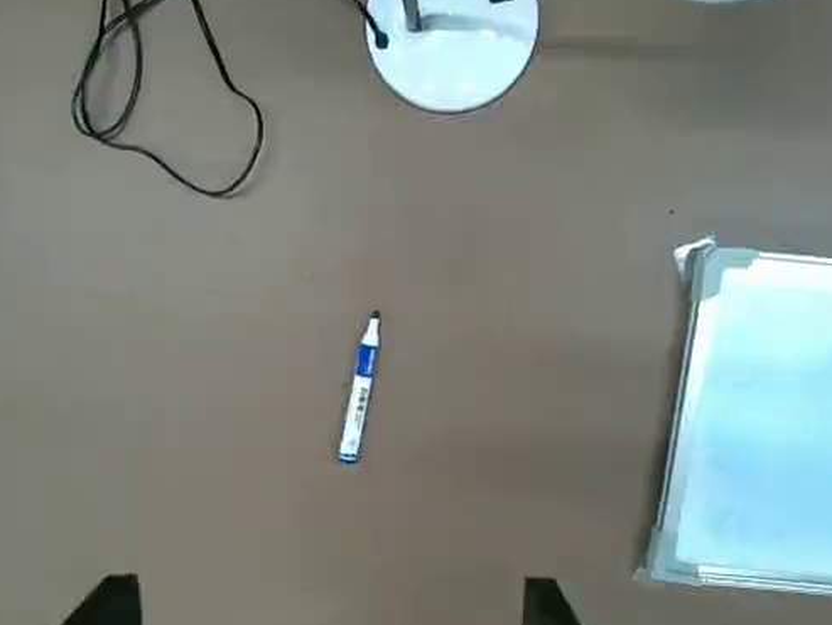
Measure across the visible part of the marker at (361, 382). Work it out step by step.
Physical span: about 13.3 cm
Edge pixels: (347, 461), (375, 312)
Span in pixels = sqrt((375 - 347)^2 + (461 - 312)^2) = 152 px
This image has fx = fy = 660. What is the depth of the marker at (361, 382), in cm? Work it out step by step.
Depth = focal length * physical span / span in pixels = 660 * 13.3 / 152 = 57.8 cm
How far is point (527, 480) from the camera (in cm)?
58.7
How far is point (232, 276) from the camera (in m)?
0.573
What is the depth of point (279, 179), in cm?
56.1
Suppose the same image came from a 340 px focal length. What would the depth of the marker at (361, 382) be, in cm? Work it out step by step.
Depth = focal length * physical span / span in pixels = 340 * 13.3 / 152 = 29.8 cm
